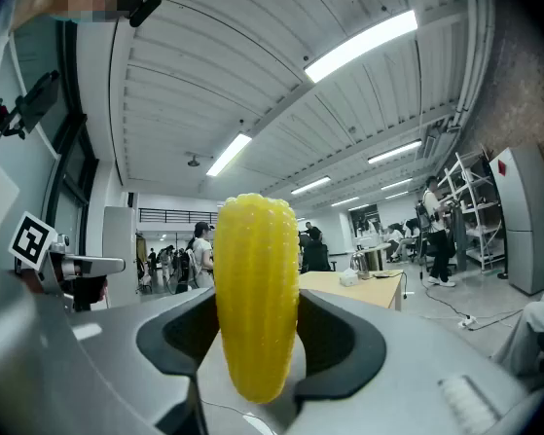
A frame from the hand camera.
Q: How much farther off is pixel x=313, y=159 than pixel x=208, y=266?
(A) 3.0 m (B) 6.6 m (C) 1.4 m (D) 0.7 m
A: (C)
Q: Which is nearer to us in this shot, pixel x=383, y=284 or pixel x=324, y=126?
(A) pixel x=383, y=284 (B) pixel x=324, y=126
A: (A)
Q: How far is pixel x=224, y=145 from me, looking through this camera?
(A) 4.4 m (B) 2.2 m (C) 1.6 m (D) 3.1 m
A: (B)
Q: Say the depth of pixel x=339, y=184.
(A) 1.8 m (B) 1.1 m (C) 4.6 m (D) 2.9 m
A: (C)
